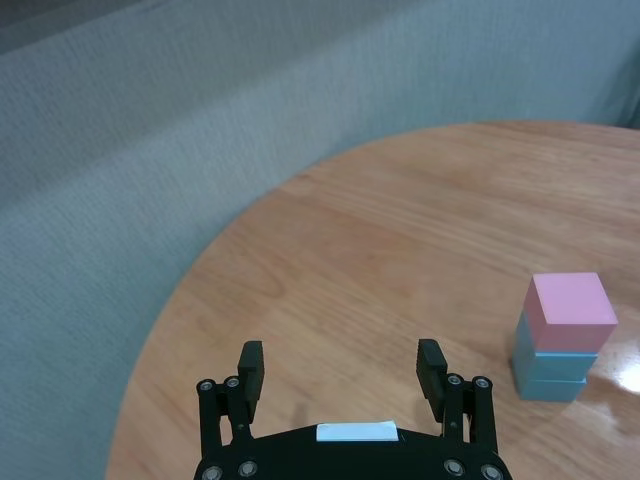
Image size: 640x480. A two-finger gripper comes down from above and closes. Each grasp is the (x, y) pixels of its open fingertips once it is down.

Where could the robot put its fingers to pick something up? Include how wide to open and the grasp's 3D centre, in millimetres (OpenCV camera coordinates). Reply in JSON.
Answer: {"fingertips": [[485, 332], [634, 328]], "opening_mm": 74, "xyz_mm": [131, 47, 211]}

